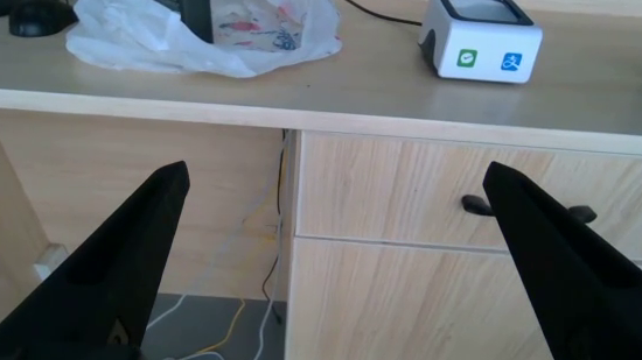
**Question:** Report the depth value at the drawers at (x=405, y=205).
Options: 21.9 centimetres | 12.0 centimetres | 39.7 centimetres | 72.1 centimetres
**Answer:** 39.7 centimetres

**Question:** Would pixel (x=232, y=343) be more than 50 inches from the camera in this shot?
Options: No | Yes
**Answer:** No

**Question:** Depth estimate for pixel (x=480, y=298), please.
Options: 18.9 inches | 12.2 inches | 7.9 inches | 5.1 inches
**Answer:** 18.9 inches

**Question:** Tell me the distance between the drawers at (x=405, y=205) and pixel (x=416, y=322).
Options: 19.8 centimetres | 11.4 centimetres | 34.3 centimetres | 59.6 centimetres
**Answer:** 19.8 centimetres

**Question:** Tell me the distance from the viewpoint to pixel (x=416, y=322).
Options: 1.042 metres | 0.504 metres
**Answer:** 0.504 metres

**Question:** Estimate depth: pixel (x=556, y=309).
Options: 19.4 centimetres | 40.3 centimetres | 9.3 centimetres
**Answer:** 9.3 centimetres

